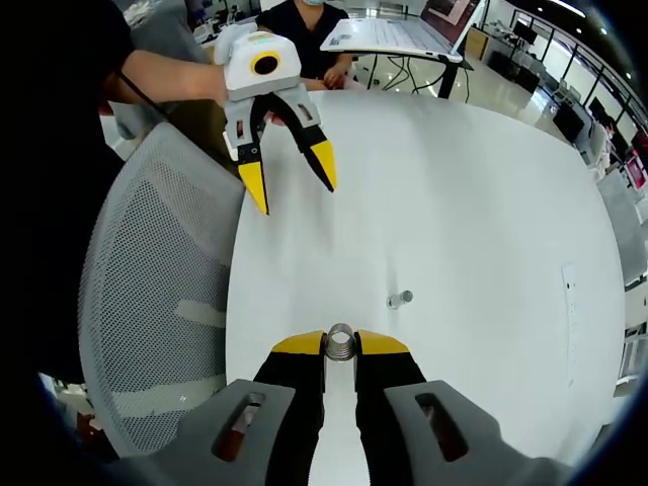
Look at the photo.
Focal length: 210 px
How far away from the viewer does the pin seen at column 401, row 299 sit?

18.4 cm

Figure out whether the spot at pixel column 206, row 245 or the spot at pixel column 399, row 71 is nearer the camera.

the spot at pixel column 206, row 245

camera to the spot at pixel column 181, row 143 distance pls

20.2 cm

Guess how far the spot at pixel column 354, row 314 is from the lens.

23.0 cm

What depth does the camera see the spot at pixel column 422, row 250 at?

25.7 cm

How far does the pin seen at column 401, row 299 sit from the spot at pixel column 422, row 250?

9.8 cm

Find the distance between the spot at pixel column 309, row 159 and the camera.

19.7 cm

